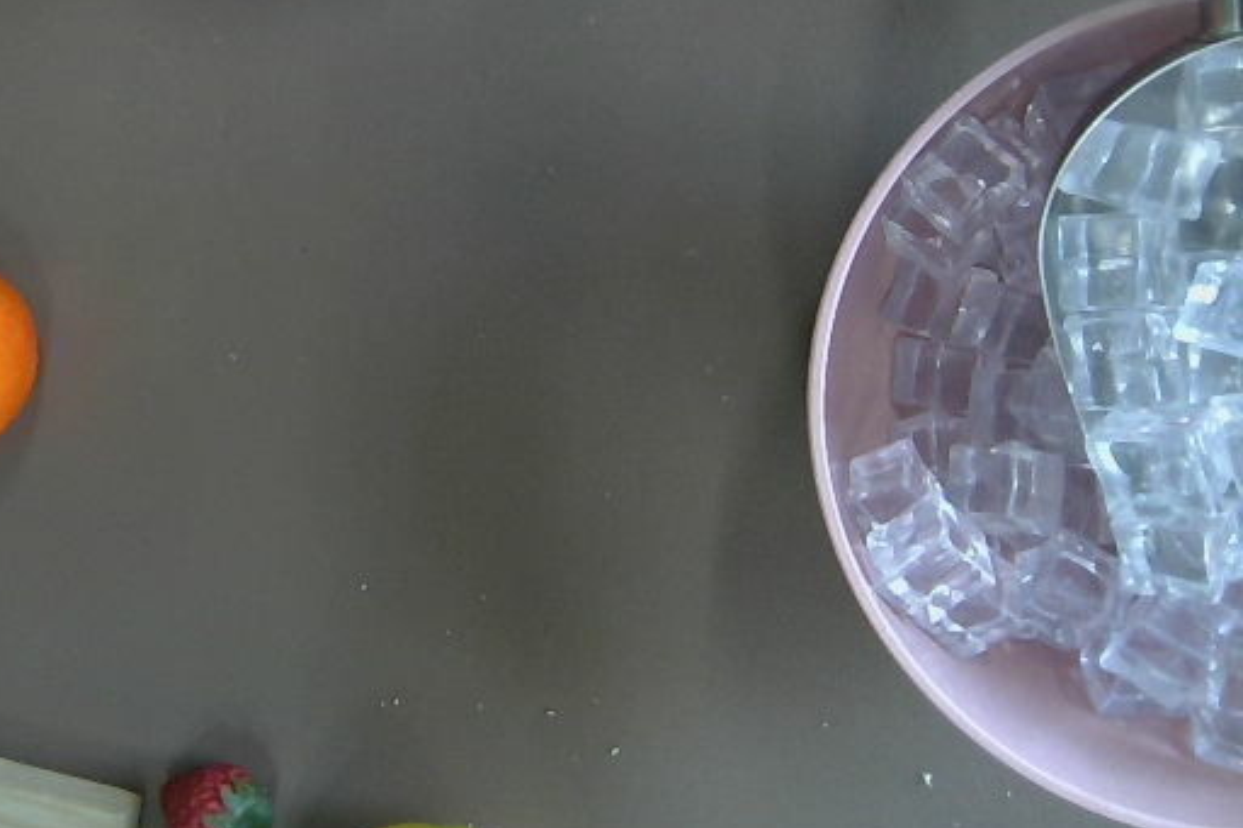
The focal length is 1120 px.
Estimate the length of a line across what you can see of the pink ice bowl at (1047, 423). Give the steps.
Real size ≈ 16.9 cm
Opposite edges: (1025, 47), (1025, 775)
Apparent size = 775 - 47 = 728 px
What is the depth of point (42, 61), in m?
0.391
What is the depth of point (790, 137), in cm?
36.4
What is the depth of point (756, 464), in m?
0.363
